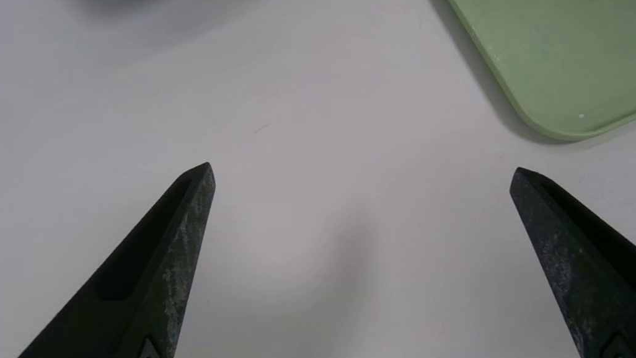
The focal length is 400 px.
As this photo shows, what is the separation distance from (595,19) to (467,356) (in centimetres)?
21.8

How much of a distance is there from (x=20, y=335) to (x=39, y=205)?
0.282 feet

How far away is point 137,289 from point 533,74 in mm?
249

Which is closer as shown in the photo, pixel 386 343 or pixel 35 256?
pixel 386 343

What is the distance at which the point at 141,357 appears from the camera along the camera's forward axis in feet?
0.236

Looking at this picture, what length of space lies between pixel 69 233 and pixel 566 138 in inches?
12.57

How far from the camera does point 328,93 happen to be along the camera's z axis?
0.874 feet

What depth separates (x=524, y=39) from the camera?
0.249 m

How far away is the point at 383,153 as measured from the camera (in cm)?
24.6

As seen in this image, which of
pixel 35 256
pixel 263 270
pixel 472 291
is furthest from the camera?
pixel 35 256

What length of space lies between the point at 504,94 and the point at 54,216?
308 millimetres

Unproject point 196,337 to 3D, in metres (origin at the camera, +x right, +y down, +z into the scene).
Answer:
(-0.071, 0.093, 0.234)

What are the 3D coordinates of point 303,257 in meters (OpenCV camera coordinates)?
(-0.008, 0.046, 0.236)

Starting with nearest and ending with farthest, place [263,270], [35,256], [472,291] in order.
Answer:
[472,291] → [263,270] → [35,256]

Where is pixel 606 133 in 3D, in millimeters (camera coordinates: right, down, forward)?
(167, -26, 225)

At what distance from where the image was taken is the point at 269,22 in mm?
293

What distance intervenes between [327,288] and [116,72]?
8.89 inches

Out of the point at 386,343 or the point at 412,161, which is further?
the point at 412,161

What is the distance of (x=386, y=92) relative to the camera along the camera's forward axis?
0.259 m

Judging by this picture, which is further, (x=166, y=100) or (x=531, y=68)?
(x=166, y=100)

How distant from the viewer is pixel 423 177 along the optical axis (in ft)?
0.778

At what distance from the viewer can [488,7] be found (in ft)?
0.854

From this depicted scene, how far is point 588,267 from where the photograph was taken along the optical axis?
0.269 ft
